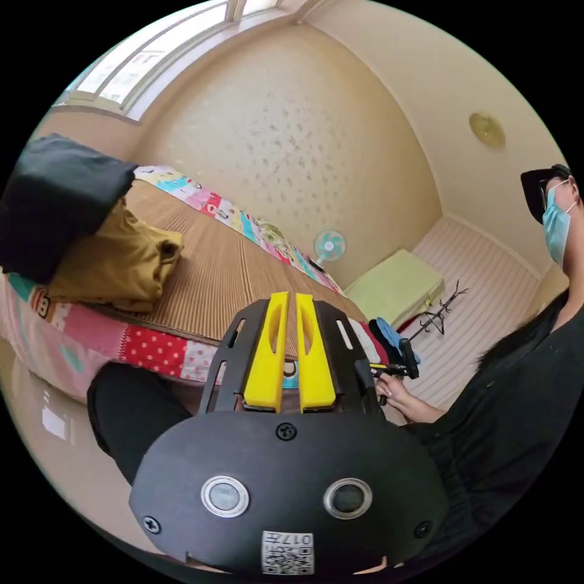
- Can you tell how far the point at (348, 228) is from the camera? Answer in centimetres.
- The point at (348, 228) sits about 179 cm away.
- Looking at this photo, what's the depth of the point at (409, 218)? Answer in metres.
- Around 1.92 m.
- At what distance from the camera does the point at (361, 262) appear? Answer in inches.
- About 85 in.
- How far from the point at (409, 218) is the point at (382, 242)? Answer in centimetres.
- About 58 cm.
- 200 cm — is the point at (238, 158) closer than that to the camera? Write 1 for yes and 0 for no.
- 1
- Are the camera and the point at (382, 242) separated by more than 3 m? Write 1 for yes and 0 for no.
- 0
